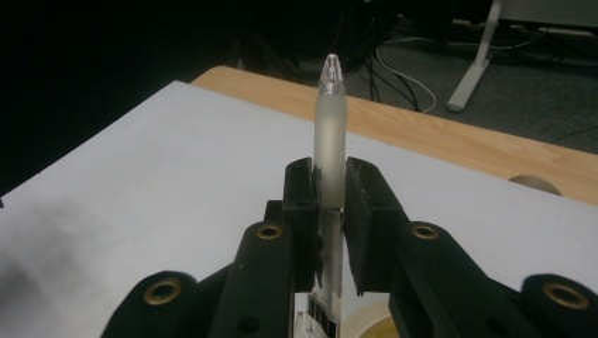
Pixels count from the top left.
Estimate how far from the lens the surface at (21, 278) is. 30.7 cm.
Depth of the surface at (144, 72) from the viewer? 68.6 cm.
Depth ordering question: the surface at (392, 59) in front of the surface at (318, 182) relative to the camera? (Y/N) N.
